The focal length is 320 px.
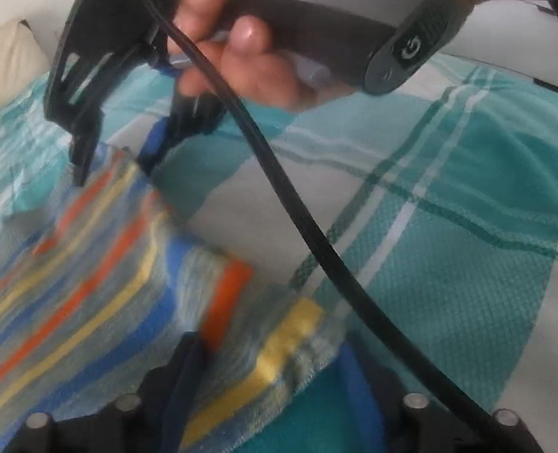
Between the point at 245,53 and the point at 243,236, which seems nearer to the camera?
the point at 245,53

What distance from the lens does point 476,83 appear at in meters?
0.207

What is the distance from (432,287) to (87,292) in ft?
0.532

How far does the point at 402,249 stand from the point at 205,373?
0.087 m

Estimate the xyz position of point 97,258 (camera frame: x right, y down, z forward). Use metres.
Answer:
(-0.101, 0.016, 0.159)

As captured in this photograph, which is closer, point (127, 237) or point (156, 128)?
point (127, 237)

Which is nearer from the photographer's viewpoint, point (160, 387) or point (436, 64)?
point (160, 387)

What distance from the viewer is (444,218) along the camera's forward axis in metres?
0.124

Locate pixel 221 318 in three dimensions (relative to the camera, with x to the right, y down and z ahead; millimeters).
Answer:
(-20, 33, 110)

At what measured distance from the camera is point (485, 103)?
184mm

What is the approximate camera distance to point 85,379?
0.110 m

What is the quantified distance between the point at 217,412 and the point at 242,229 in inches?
3.37

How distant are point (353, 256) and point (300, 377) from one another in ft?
0.172

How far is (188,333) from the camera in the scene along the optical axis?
0.105m

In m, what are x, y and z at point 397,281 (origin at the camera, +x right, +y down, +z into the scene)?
(0.044, 0.019, 0.111)

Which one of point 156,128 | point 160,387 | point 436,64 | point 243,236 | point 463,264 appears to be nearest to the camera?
point 160,387

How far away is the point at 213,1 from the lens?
0.286 ft

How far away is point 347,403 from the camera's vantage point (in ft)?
0.278

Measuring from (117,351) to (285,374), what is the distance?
0.245 feet

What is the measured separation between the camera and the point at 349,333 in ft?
0.327

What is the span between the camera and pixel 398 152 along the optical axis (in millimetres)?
159

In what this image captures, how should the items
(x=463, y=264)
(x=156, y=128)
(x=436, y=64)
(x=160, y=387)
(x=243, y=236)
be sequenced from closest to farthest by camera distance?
(x=160, y=387), (x=463, y=264), (x=243, y=236), (x=156, y=128), (x=436, y=64)

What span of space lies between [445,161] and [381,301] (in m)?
0.087
